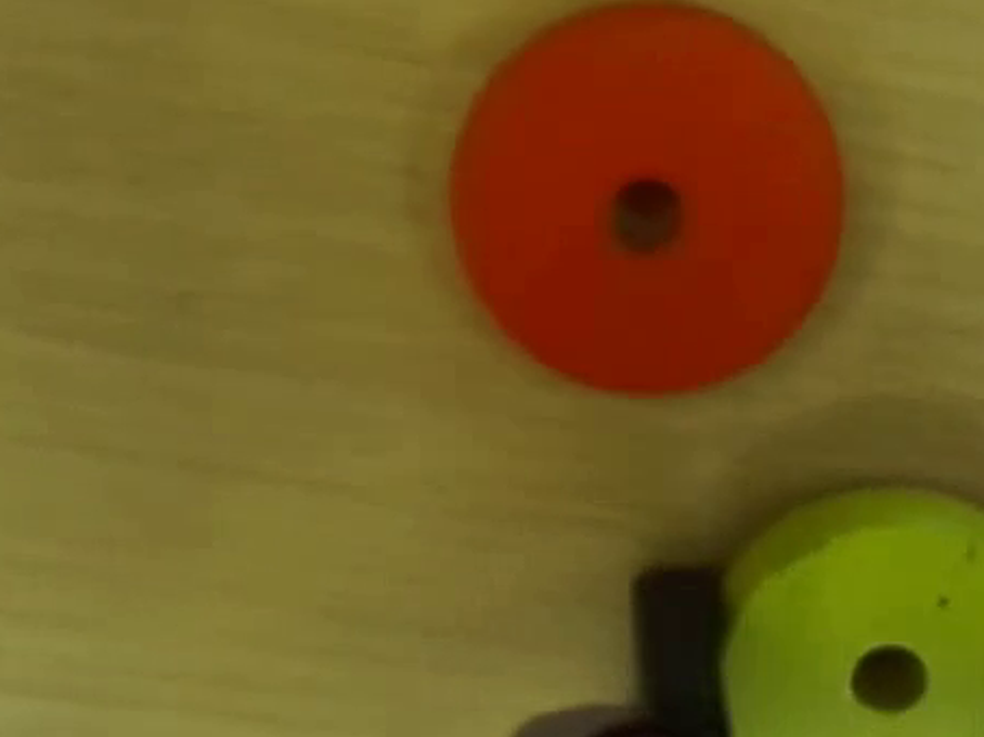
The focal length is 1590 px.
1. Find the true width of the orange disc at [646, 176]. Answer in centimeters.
Around 3.6cm across.
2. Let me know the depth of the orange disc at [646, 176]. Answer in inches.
Estimated at 5.8in.
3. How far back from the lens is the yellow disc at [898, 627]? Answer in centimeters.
The camera is 15.5cm from the yellow disc at [898, 627].
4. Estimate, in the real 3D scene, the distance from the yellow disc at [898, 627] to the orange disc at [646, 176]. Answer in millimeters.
I'd say 50mm.
